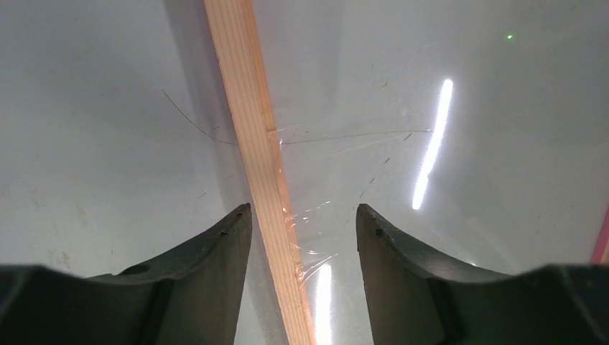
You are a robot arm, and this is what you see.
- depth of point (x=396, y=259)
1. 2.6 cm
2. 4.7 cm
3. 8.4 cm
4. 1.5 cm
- 3. 8.4 cm
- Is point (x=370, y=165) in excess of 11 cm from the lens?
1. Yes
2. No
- 1. Yes
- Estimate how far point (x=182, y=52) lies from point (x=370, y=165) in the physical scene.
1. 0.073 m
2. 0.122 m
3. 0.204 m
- 2. 0.122 m
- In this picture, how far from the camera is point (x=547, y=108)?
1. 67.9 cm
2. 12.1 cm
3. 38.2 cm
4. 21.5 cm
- 4. 21.5 cm
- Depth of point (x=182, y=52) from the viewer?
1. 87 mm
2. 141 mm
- 2. 141 mm
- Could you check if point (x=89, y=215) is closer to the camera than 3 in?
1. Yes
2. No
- 2. No
